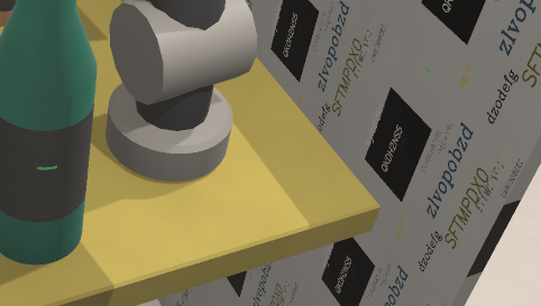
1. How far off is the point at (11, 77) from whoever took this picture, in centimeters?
47.8 centimeters
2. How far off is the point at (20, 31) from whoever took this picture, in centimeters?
46.8 centimeters
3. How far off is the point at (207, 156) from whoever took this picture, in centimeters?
64.3 centimeters
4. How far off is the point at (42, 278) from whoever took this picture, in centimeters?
56.6 centimeters
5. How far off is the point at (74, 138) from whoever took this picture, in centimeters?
51.3 centimeters
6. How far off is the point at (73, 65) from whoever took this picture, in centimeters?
48.3 centimeters
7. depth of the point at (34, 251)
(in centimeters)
56.4 centimeters
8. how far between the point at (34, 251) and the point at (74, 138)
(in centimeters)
9.3 centimeters
